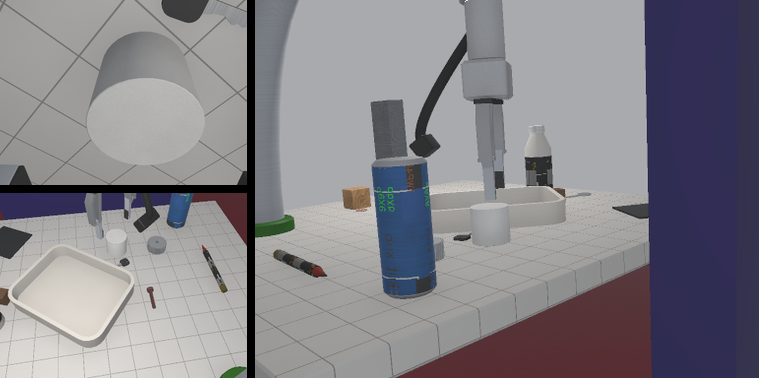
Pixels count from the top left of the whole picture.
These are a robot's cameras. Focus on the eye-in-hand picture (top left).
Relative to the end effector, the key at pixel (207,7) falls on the right.
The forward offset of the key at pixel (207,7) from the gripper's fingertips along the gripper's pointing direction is 6.3 cm.
